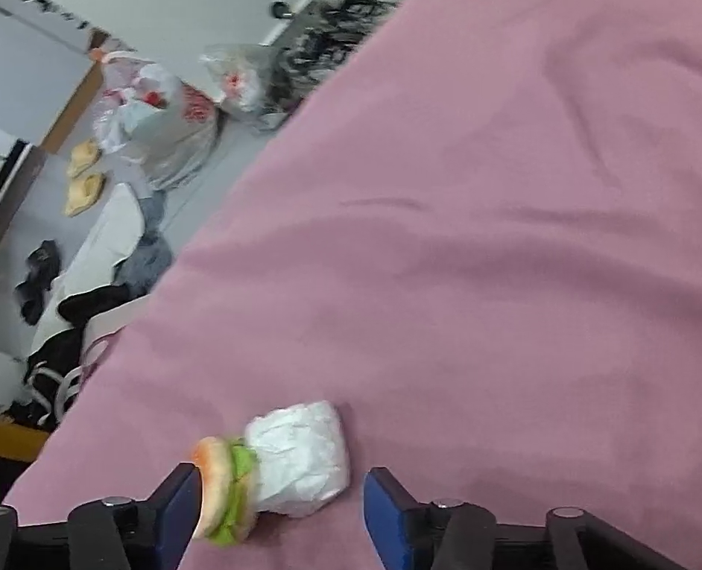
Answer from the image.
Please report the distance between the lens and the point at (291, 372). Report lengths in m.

Approximately 0.249 m.

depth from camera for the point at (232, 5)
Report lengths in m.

Depth: 1.111 m.

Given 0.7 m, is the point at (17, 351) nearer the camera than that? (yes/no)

no

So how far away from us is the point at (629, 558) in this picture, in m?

That's 0.074 m.

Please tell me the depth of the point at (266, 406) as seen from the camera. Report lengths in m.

0.252 m, roughly.

